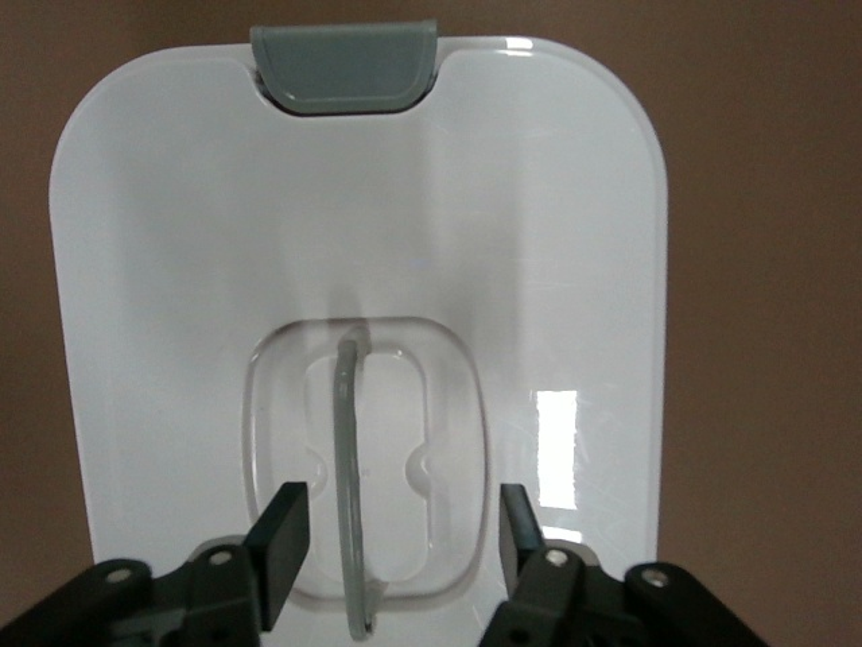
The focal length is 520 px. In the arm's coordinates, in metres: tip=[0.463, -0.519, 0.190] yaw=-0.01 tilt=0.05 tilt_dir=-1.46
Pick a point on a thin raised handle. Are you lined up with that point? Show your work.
Thin raised handle: at (352, 460)
Going straight down, the gripper lands at: (409, 465)
Offset right in the picture: about -0.022 m
Offset up in the picture: about 0.007 m
Picture right, in the arm's axes = (cos(yaw), sin(yaw)) = (cos(-0.01), sin(-0.01)) = (1.000, -0.010)
Picture up, in the arm's axes = (-sin(yaw), cos(yaw)) = (0.010, 1.000)
Move = offset right * picture right + offset up * picture up = -0.022 * (1.000, -0.010) + 0.007 * (0.010, 1.000) = (-0.022, 0.007) m
Goal = tip + move = (0.463, -0.519) + (-0.022, 0.007) = (0.441, -0.512) m
Distance to move = sqrt((-0.022)^2 + 0.007^2) = 0.023 m
Lined up (within 0.02 m)? 0.023 >= 0.02, so no
